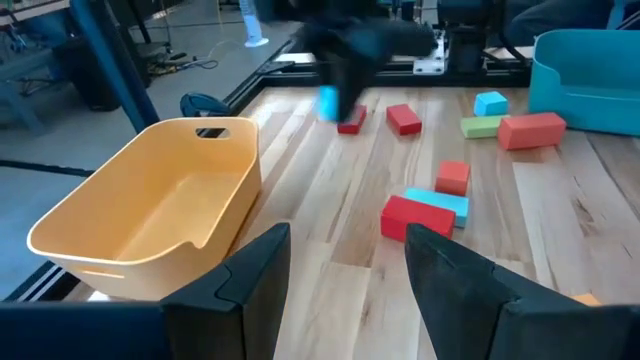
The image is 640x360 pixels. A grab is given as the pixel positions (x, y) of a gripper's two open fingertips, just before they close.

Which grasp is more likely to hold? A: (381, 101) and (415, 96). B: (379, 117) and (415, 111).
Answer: B

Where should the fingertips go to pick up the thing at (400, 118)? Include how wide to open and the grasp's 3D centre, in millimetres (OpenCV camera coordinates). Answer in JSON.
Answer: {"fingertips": [[379, 125], [426, 119]], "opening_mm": 67, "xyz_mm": [115, -86, 461]}

